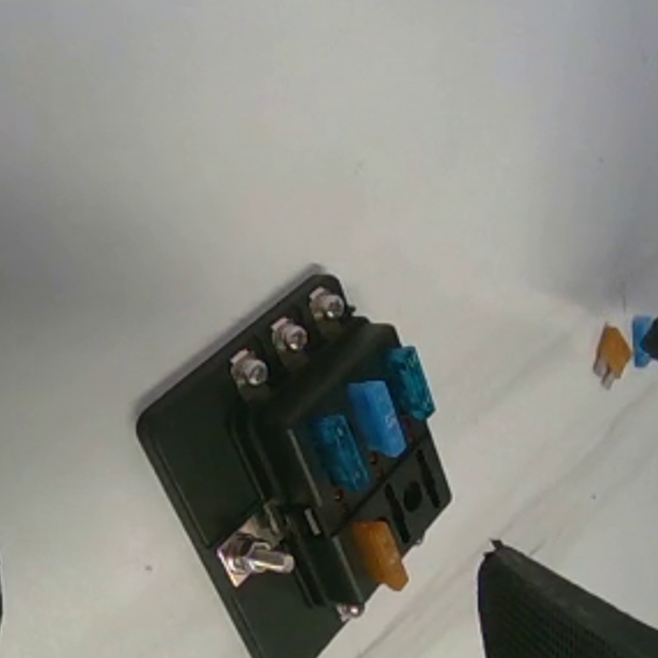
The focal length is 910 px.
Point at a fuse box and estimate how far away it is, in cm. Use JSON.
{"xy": [308, 472], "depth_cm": 20.4}
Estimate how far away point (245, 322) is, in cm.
21.4
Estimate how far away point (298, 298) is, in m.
0.220
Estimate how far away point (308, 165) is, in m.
0.224
